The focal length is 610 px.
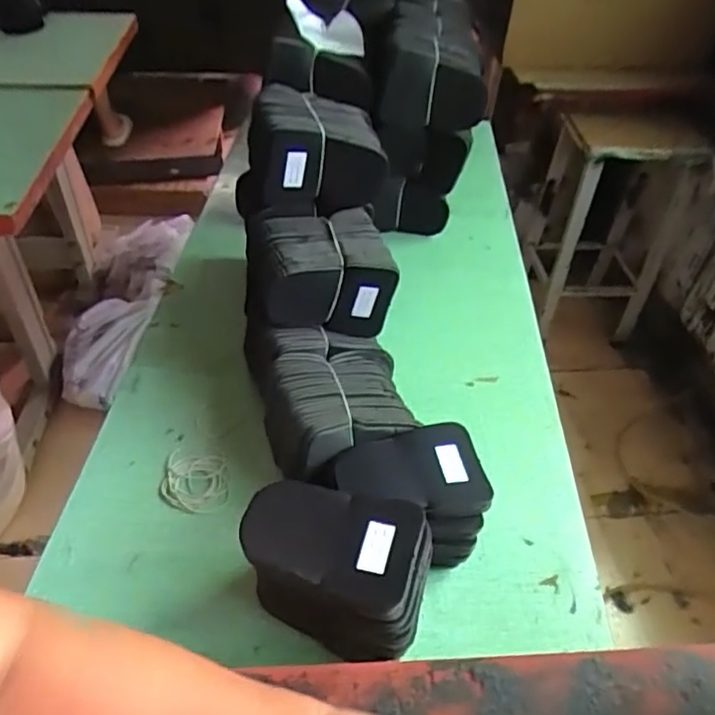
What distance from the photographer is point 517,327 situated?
2.730 feet

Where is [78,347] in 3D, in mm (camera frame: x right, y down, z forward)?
(-737, -26, 1603)

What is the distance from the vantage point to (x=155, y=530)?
59.4 centimetres

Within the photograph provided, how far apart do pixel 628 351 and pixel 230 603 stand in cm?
159.0

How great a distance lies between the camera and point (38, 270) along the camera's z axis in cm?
177.5

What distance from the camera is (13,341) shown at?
1.531 metres

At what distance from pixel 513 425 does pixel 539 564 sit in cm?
17.7

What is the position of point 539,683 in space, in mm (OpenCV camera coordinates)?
(129, 232, 432)

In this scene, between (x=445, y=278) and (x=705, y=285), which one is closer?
(x=445, y=278)

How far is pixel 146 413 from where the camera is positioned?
0.693 m

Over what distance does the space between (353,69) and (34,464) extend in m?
1.294

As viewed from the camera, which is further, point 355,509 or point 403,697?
point 355,509

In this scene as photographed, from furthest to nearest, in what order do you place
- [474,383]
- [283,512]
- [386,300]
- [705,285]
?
[705,285], [474,383], [386,300], [283,512]

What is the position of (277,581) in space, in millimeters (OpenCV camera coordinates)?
(-62, 175, 473)

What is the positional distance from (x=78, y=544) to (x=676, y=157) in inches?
57.81

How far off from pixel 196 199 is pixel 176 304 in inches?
57.03

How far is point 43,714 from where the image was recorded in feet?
1.048

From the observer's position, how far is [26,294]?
1.448 meters

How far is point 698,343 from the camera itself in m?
1.675

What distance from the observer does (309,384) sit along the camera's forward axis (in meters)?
0.613

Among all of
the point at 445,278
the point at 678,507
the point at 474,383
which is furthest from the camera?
the point at 678,507

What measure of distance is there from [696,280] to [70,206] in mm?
1746

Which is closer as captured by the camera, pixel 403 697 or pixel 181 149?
pixel 403 697
